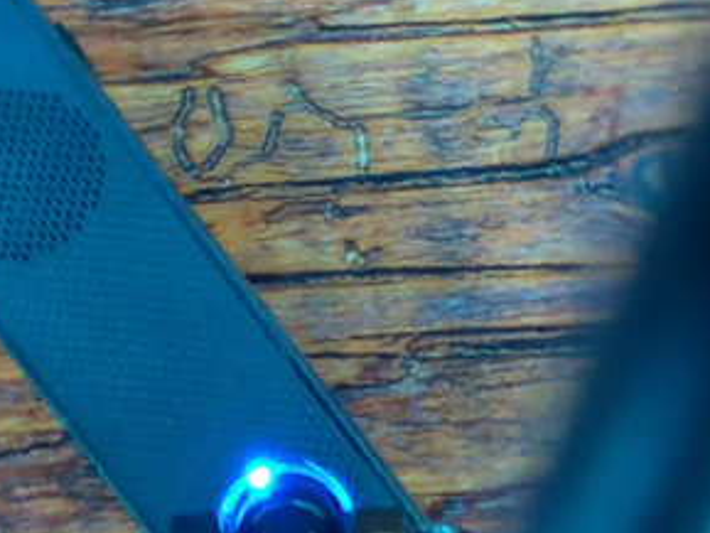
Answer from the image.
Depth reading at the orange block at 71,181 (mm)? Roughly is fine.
can't see any orange block
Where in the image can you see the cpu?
not in view
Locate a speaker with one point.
101,291
